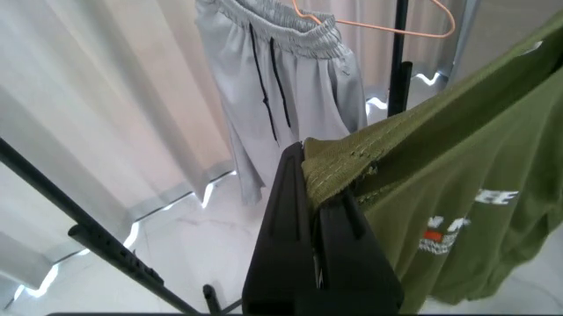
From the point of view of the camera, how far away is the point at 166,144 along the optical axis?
3.958 ft

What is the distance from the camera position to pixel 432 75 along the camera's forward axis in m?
1.792

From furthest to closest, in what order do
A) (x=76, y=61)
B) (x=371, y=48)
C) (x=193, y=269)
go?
(x=371, y=48)
(x=193, y=269)
(x=76, y=61)

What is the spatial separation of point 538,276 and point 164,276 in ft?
4.542

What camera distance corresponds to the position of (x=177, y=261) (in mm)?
1253

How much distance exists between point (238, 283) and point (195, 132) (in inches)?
26.69

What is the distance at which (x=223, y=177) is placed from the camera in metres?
1.526

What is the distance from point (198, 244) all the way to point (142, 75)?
0.752 meters

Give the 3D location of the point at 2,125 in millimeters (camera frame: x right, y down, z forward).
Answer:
(-905, -110, 915)

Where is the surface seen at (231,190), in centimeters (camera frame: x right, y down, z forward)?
(-24.9, 16.1, 146.5)

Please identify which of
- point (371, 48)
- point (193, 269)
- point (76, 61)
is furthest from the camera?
point (371, 48)

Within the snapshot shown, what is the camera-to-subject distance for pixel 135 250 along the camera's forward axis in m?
1.324

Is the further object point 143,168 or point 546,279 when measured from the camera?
point 143,168

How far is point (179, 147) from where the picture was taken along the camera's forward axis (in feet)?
4.163

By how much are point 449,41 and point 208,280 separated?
5.820 feet

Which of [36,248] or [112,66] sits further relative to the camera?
[36,248]

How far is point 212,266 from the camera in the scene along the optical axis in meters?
1.203

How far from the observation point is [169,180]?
1381mm

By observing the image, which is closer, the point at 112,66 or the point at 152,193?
the point at 112,66

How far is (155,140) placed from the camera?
121.2 cm

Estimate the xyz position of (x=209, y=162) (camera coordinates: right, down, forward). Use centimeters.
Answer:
(-35.9, 1.6, 145.3)

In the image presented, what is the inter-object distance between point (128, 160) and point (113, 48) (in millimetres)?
475

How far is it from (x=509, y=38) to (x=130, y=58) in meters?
1.521
